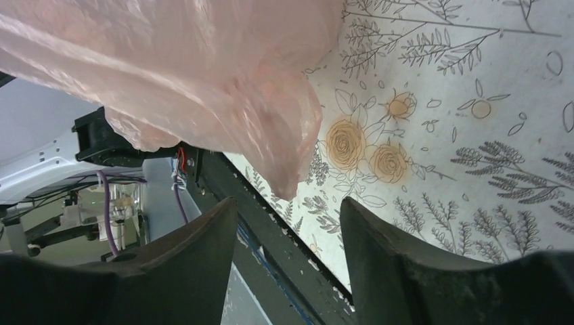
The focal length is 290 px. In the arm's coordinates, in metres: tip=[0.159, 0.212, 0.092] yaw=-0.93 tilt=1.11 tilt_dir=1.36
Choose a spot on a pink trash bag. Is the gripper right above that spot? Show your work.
Pink trash bag: at (218, 108)
Where the gripper would land: (389, 181)
Gap right in the picture ≈ -0.026 m
Gap up in the picture ≈ 0.047 m
Picture right, in the arm's axes = (cos(yaw), sin(yaw)) = (cos(-0.93), sin(-0.93)) = (0.598, -0.802)
Picture up, in the arm's axes = (-sin(yaw), cos(yaw)) = (0.802, 0.598)
Move = gap right × picture right + gap up × picture up = -0.026 × (0.598, -0.802) + 0.047 × (0.802, 0.598) = (0.022, 0.049) m
New position = tip + move = (0.159, 0.212) + (0.022, 0.049) = (0.181, 0.261) m
Length of the move = √(0.022² + 0.049²) = 0.054 m
Lined up (within 0.02 m)? 0.054 ≥ 0.02, so no
